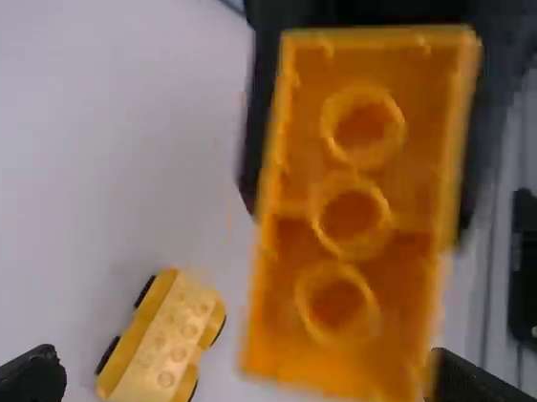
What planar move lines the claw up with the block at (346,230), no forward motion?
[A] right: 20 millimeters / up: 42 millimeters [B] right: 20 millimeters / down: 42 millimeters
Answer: [A]
